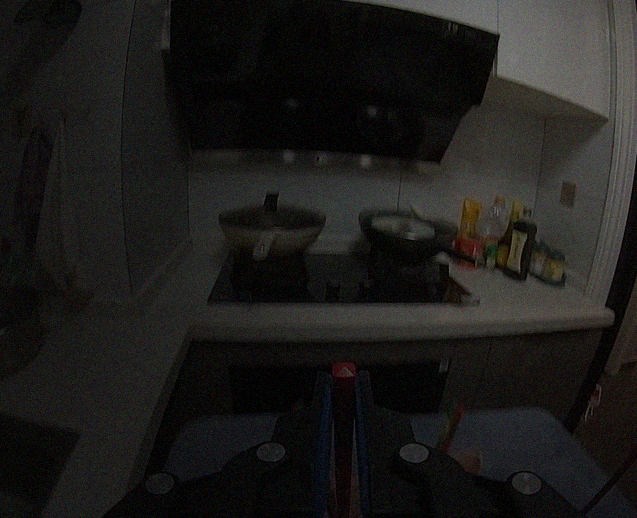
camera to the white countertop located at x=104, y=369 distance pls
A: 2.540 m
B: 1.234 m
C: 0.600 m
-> C
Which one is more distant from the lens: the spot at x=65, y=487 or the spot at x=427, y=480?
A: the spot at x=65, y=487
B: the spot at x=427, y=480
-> A
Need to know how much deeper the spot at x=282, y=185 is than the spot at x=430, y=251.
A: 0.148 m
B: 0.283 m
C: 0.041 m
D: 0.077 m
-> B
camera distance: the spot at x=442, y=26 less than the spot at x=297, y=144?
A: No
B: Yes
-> B
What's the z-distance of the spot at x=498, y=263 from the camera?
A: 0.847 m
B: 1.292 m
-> B
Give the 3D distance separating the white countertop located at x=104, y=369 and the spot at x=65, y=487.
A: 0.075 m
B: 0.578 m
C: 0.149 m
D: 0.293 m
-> D
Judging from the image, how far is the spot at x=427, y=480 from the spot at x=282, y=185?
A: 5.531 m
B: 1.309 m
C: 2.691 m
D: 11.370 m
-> B
